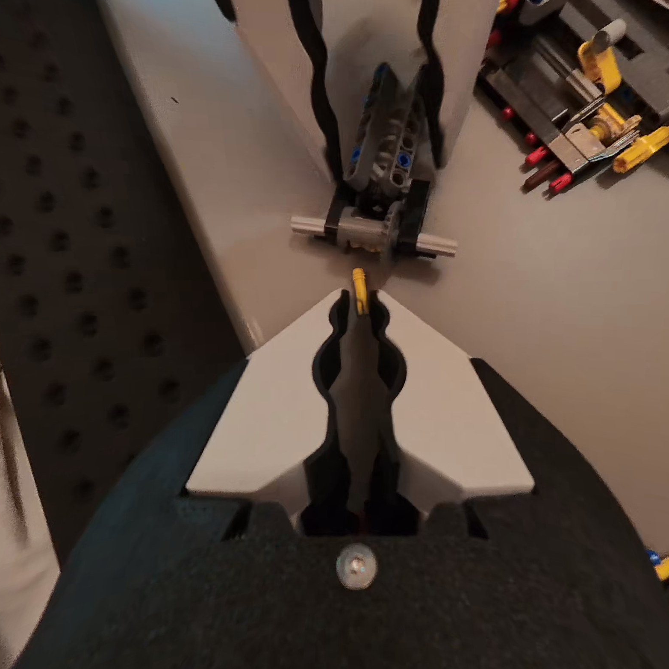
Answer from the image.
From the camera, how far is the surface at (350, 245)? I need it in cm. A rough figure will do. Don't use digits.
Answer:
fifteen centimetres
From the camera, how far is the surface at (591, 450)? I need it in cm. A rough figure will do. Don't use digits.
Answer:
thirteen centimetres
From the camera, how far is the surface at (257, 50)? I need it in cm. A rough figure will do. Don't use digits.
Answer:
eleven centimetres
From the camera, how far is the surface at (37, 57)? I need it in cm. A rough figure will do. Don't use digits.
Answer:
eighteen centimetres
From the camera, how far is the surface at (81, 248)? I need it in cm. A rough figure will do. Don't use digits.
Answer:
sixteen centimetres
